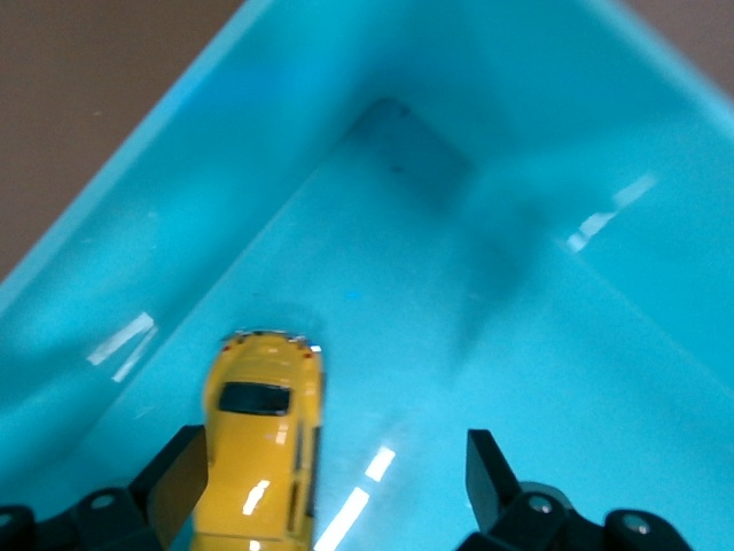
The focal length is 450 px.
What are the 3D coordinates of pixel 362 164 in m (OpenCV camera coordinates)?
(-0.003, -0.049, 0.192)

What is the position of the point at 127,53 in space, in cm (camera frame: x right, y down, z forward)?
(-10.5, -9.7, 19.0)

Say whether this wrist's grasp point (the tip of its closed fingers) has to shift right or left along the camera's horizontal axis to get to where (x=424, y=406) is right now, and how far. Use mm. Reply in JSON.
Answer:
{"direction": "right", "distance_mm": 35}

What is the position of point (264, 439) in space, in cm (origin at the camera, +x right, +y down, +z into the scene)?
(-3.8, 5.9, 16.0)

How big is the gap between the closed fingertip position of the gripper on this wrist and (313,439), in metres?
0.017

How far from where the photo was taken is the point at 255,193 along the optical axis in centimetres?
16.4

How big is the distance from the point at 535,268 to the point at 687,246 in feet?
0.202

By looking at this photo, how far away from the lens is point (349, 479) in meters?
0.191

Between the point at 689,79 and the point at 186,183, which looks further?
the point at 186,183

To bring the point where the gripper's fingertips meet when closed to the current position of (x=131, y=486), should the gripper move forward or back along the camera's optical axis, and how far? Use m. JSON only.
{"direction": "back", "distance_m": 0.049}

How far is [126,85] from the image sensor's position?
0.624 ft

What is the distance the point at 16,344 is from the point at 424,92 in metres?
0.153

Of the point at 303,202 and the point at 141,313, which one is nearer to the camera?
the point at 141,313

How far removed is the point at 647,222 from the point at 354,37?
0.365ft

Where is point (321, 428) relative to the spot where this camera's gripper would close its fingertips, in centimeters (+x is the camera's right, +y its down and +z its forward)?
(-1.0, 0.5, 2.7)

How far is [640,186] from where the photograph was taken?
0.131m

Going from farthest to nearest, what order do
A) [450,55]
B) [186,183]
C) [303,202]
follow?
1. [303,202]
2. [450,55]
3. [186,183]

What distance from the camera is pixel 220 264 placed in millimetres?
184

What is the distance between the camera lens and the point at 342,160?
192mm

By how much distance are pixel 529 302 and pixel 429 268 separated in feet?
0.151

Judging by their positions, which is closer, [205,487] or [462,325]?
[205,487]

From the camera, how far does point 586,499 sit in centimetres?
19.2

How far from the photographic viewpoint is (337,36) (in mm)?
133

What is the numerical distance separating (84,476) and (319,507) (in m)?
0.101

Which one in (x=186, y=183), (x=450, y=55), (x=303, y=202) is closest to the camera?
(x=186, y=183)

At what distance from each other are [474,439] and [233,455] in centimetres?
8.5

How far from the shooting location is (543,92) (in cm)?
12.7
